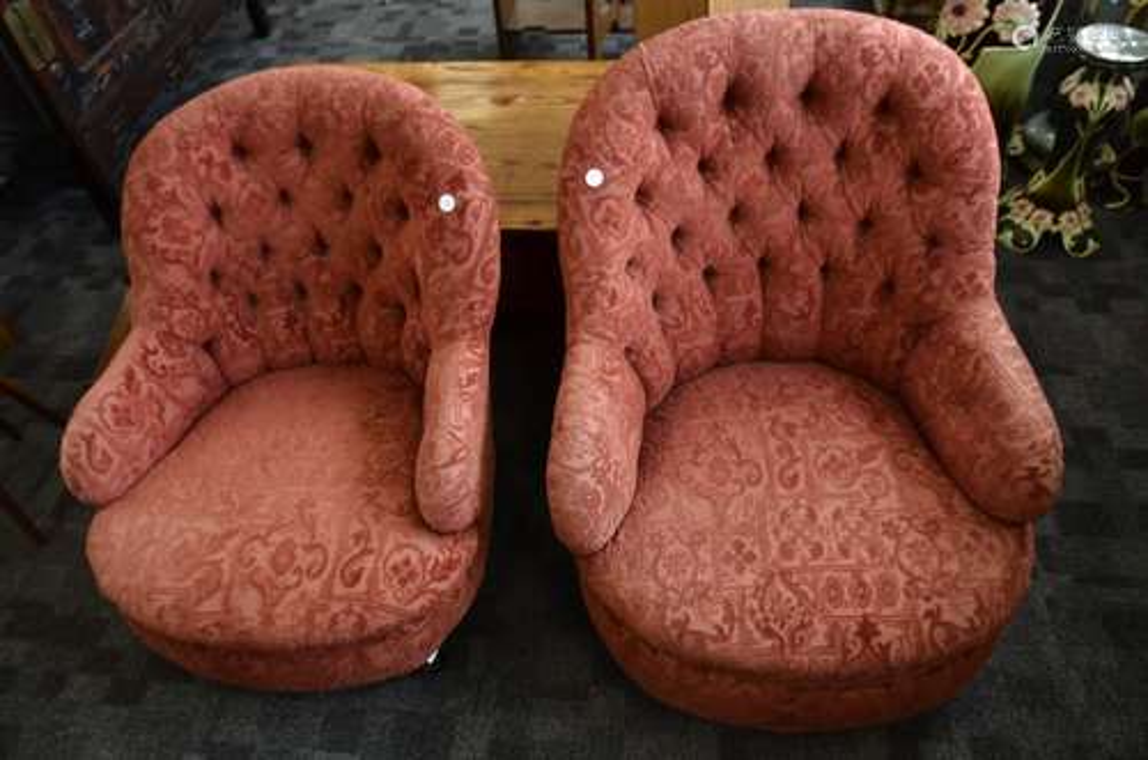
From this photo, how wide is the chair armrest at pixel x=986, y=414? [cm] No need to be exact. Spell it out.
fourteen centimetres
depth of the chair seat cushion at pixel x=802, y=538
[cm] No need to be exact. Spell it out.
one hundred twenty-eight centimetres
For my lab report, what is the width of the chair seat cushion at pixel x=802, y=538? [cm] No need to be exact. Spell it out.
forty-eight centimetres
